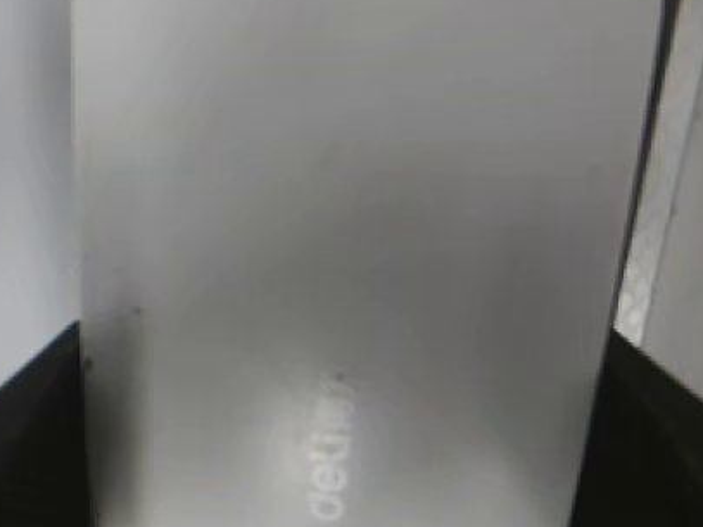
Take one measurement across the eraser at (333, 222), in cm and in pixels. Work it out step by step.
Physical size ≈ 5.9 cm
Opposite edges: (82, 222), (626, 222)
Apparent size = 626 - 82 = 544 px
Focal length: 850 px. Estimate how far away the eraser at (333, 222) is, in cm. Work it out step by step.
Depth = focal length × physical size / apparent size = 850 × 5.9 / 544 = 9.2 cm
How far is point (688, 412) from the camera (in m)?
0.089
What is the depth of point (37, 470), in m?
0.088
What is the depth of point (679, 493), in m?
0.077
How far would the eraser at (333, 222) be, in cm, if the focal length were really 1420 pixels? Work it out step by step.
Depth = focal length × physical size / apparent size = 1420 × 5.9 / 544 = 15.4 cm
